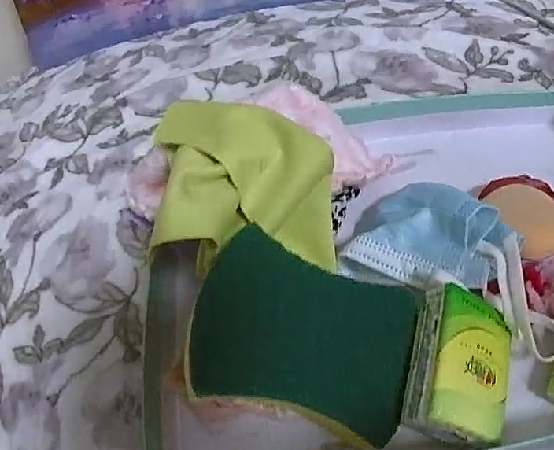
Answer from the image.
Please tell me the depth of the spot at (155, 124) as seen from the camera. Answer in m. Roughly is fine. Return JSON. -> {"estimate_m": 0.41}
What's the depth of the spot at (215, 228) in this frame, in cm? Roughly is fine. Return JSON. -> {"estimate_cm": 19}
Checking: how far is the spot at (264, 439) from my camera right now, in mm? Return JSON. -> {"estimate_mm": 215}
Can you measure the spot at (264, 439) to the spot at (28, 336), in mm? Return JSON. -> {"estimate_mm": 188}
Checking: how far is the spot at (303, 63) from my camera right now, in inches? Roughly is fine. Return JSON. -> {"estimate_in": 16}
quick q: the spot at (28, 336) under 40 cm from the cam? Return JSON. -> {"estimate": true}
